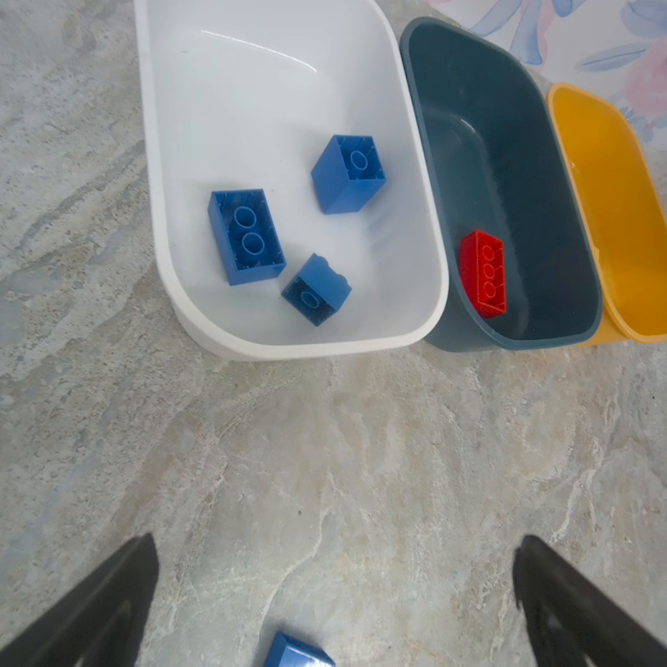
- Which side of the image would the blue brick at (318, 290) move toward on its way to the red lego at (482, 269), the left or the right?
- right
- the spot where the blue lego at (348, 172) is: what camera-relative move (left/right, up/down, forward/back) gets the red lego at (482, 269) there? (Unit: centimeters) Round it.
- left 11cm, then up 5cm, then back 6cm
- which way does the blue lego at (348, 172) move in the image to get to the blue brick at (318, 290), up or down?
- down
